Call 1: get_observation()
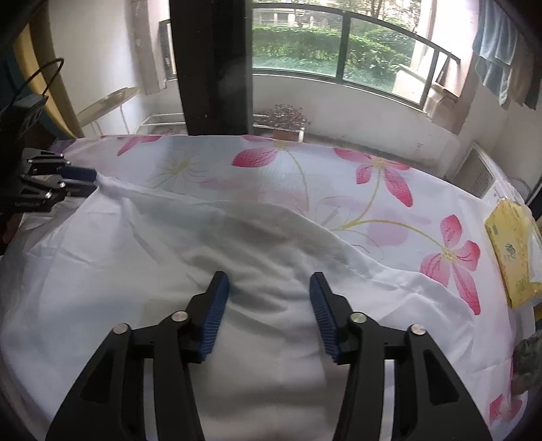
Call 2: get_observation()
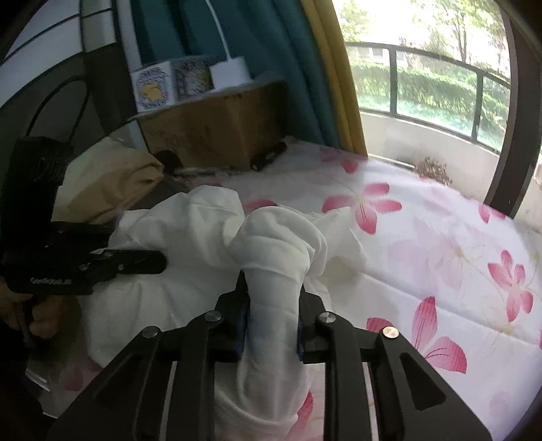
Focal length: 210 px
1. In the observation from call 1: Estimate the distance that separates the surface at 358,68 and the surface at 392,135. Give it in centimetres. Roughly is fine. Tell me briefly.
I get 60 centimetres.
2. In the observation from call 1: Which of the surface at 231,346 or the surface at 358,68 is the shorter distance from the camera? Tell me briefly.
The surface at 231,346 is closest.
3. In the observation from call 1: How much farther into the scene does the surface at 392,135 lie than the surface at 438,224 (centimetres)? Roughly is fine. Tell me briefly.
Estimated 121 centimetres.
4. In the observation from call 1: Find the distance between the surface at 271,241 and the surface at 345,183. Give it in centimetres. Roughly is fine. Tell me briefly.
9 centimetres
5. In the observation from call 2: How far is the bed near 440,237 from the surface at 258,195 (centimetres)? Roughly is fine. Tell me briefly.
I'd say 24 centimetres.
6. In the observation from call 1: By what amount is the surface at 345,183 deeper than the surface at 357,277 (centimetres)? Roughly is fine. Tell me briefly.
by 6 centimetres
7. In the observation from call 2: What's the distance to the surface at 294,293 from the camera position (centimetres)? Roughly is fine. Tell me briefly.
9 centimetres from the camera.
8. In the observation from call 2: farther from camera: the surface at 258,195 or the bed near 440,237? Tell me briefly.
The surface at 258,195 sits farther back.
